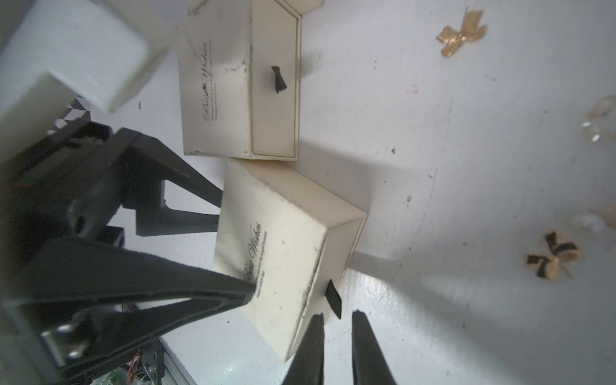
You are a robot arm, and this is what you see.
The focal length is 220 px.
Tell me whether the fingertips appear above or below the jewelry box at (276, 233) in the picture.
below
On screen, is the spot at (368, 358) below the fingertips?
yes
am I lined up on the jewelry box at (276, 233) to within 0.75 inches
no
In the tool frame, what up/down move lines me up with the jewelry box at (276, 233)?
up 1.1 inches
